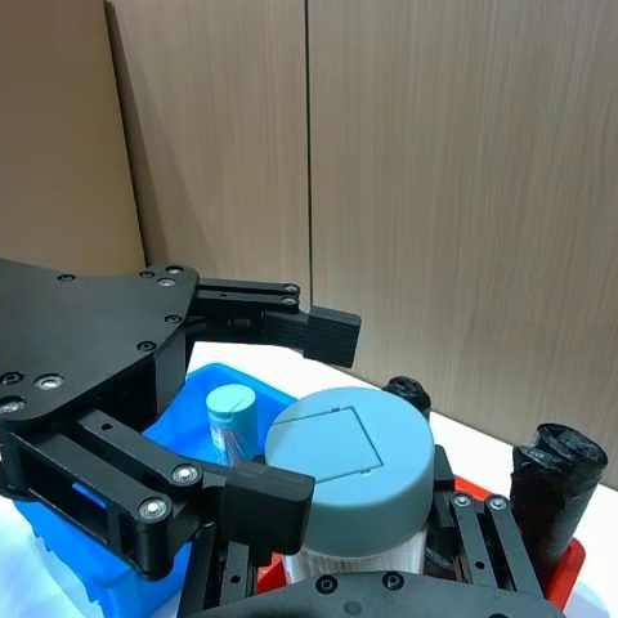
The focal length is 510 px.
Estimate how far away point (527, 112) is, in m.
0.454
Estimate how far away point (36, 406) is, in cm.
11.0
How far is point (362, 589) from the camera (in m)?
0.108
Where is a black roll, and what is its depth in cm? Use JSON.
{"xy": [559, 470], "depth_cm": 32.2}
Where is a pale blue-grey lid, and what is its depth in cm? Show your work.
Position in the image: (361, 440)
Opposite edges: (324, 392), (394, 546)
Span in pixels = √((394 − 324)² + (546 − 392)²) = 169 px
True span ≈ 4.5 cm
Distance = focal length × true span / span in pixels = 510 × 4.5 / 169 = 13.6 cm
